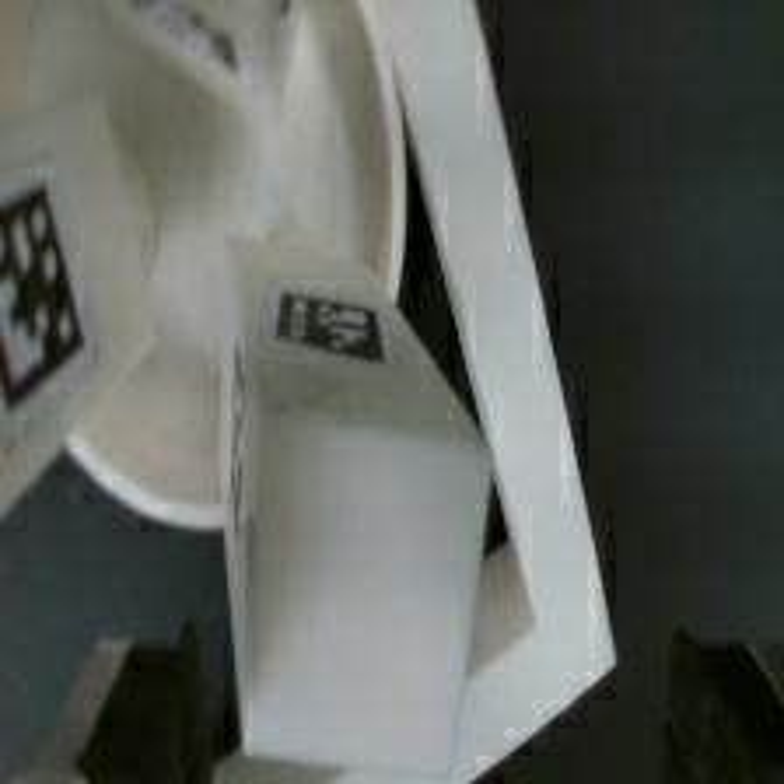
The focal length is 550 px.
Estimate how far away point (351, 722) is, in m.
0.09
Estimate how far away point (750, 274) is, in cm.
18.2
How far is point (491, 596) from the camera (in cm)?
18.3
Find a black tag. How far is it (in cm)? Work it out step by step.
Location: (337, 327)
Opposite edges: (282, 318), (378, 336)
Apparent span = sqrt((378 - 282)^2 + (336 - 318)^2) = 98 px
Actual span ≈ 1.9 cm
Depth = focal length * actual span / apparent span = 550 * 1.9 / 98 = 10.7 cm
